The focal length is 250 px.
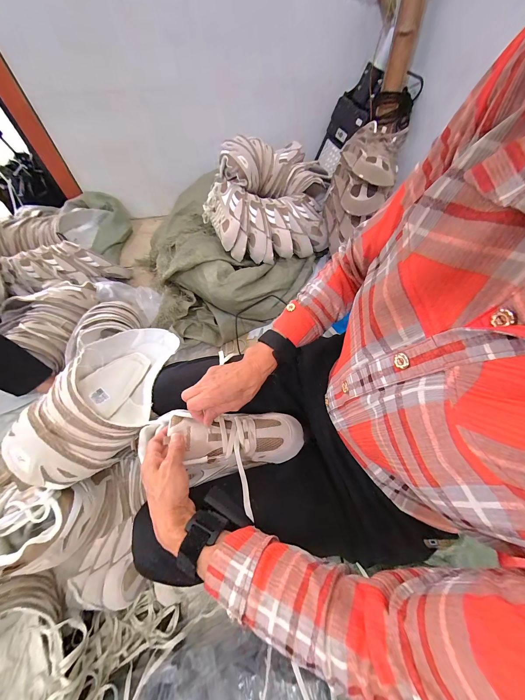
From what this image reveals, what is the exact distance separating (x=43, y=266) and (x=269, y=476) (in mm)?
1054

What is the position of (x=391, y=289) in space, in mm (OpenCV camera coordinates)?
(104, -49, 200)

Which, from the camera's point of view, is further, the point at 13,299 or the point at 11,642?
the point at 13,299

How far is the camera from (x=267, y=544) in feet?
0.839

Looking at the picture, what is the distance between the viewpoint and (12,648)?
0.475 metres

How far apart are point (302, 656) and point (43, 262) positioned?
1.198 m

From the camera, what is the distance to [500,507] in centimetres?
13.5

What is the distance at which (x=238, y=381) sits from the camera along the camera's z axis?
341mm

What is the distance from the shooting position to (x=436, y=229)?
6.88 inches

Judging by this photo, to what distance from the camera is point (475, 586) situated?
0.485 feet

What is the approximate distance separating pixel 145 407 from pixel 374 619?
1.255 feet

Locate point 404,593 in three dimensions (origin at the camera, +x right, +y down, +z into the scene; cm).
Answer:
(10.6, 18.2, 18.6)

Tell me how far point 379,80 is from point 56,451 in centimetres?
145.2

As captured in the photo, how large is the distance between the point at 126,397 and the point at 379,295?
448mm

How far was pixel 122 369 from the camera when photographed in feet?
1.562

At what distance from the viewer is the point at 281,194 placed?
896 mm

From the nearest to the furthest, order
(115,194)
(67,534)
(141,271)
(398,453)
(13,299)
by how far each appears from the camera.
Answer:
(398,453) < (67,534) < (13,299) < (141,271) < (115,194)

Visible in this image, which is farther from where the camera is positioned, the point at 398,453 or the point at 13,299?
the point at 13,299

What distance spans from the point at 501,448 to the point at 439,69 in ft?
4.469

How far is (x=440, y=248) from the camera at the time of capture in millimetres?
169

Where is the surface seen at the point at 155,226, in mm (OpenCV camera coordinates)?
(-526, -605, 1219)

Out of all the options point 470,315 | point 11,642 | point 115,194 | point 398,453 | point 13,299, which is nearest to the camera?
point 470,315

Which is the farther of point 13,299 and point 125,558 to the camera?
point 13,299
